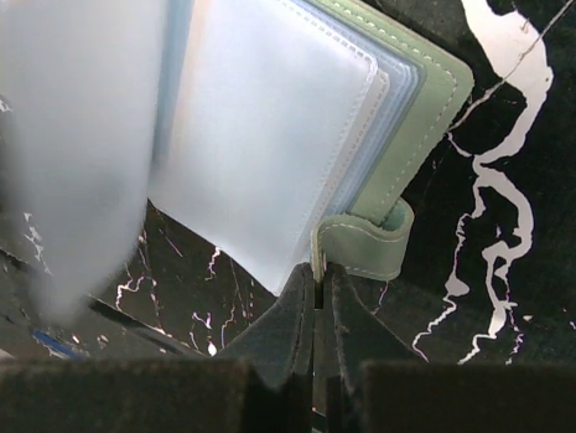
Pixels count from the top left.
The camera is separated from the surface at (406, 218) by 13.4 cm.
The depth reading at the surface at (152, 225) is 20.7 cm.
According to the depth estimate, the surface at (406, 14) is 10.9 cm from the camera.
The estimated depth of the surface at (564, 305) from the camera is 12.8 cm.
